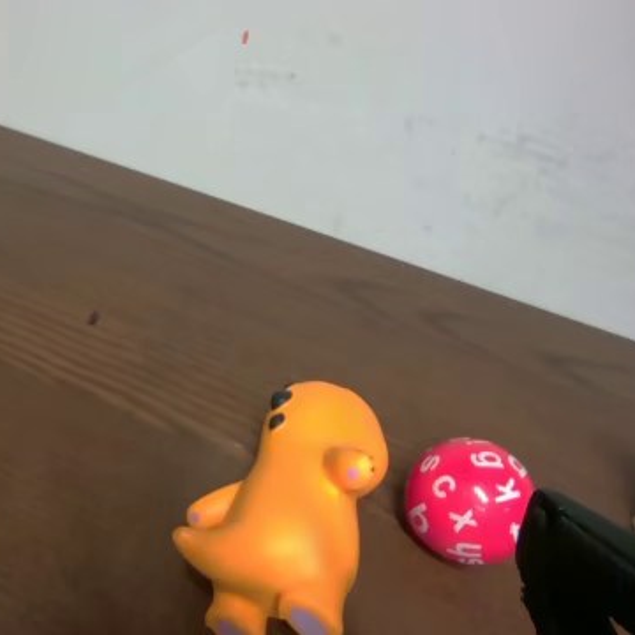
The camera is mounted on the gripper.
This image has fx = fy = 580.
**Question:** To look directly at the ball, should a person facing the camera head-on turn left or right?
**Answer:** Left

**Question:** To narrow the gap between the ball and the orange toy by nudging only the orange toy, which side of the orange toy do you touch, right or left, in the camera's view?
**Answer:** Left

